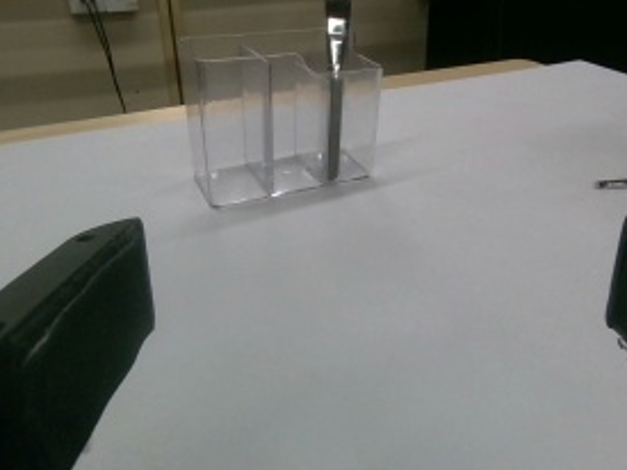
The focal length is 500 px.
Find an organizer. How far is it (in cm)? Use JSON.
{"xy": [258, 80], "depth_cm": 30.3}
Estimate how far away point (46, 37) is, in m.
1.29
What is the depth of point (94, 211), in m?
0.33
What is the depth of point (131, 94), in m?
1.47
